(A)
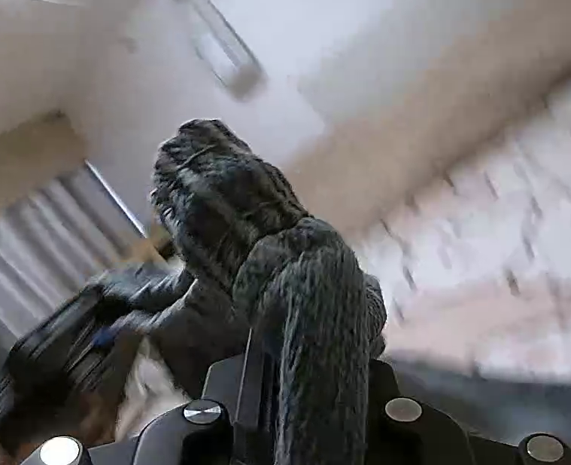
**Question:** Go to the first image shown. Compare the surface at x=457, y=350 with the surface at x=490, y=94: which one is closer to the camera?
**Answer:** the surface at x=457, y=350

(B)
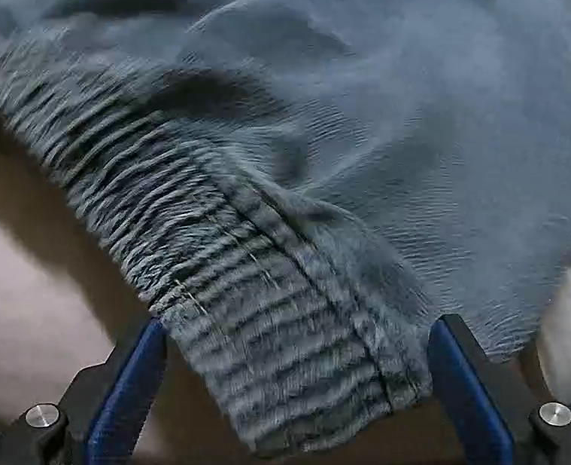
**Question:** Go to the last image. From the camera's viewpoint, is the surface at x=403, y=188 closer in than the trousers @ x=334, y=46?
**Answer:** yes

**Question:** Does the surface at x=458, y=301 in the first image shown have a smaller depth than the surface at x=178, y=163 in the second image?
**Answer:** no

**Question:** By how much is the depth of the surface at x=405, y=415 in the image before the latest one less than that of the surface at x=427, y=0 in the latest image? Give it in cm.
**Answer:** 25.0 cm

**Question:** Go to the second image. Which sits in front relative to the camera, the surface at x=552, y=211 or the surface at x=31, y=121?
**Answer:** the surface at x=31, y=121

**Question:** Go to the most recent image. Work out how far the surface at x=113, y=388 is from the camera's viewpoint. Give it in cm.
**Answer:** 8.3 cm

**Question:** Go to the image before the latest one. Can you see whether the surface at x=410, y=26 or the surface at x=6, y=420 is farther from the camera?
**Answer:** the surface at x=410, y=26

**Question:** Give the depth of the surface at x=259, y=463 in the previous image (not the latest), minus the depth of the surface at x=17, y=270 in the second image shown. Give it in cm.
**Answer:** -8.2 cm

